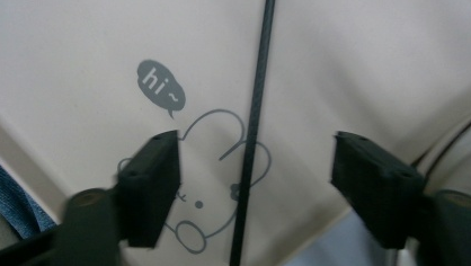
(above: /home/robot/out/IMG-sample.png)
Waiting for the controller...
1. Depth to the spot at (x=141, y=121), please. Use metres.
0.134
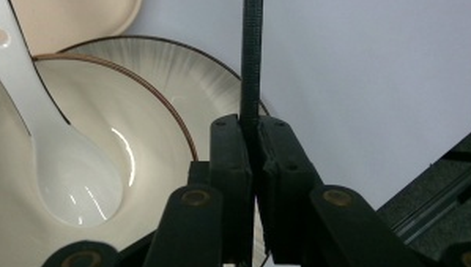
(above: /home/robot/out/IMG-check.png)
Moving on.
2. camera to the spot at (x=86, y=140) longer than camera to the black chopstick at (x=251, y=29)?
Yep
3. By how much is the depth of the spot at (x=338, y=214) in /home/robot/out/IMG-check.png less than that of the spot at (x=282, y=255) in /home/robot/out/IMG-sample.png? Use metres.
0.071
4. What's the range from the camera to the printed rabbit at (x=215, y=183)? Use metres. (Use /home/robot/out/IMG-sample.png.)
0.137
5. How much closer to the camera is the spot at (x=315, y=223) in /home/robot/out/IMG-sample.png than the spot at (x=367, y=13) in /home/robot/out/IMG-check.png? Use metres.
0.113
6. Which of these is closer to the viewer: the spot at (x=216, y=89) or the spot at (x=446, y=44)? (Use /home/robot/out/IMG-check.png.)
spot at (x=216, y=89)
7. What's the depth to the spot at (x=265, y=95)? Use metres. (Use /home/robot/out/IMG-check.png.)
0.239
